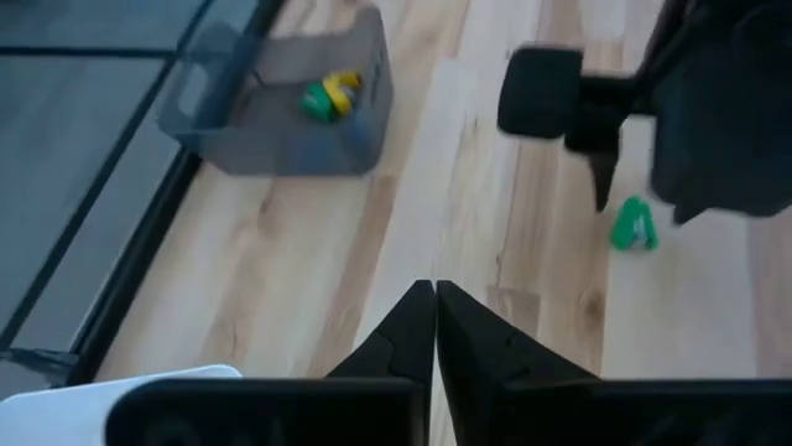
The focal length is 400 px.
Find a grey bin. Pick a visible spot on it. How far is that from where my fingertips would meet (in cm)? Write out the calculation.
Where the fingertips would meet: at (435, 297), depth ≈ 11.0 cm
Grey bin: at (238, 134), depth ≈ 33.8 cm
Ahead = object depth − fingertip depth = 33.8 − 11.0 = 22.8 cm
Right of the fingertips ≈ -14.6 cm
Down from the fingertips ≈ -9.7 cm
Straight-line distance = √(ahead² + right² + down²) = √(22.8² + (-14.6)² + (-9.7)²) = 28.8 cm
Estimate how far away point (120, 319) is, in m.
0.367
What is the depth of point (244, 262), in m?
0.367
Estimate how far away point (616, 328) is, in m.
0.275
